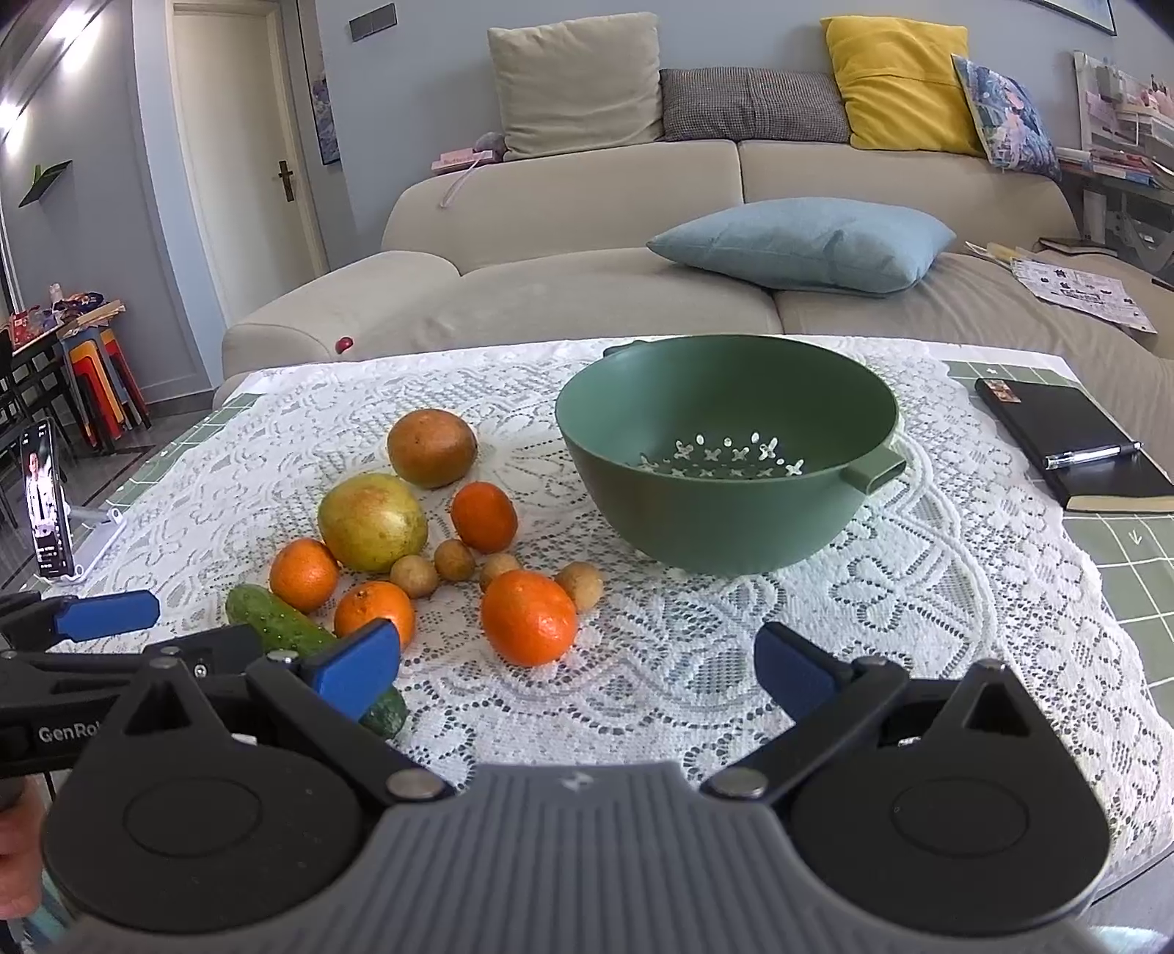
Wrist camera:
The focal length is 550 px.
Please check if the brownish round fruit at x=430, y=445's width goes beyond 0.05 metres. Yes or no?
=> Yes
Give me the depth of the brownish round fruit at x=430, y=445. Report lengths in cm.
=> 38.1 centimetres
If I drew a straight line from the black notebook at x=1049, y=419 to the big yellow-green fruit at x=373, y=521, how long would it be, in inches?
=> 21.4 inches
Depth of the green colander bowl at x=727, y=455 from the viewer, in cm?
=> 39.1 centimetres
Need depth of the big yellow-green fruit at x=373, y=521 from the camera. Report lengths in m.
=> 0.301 metres
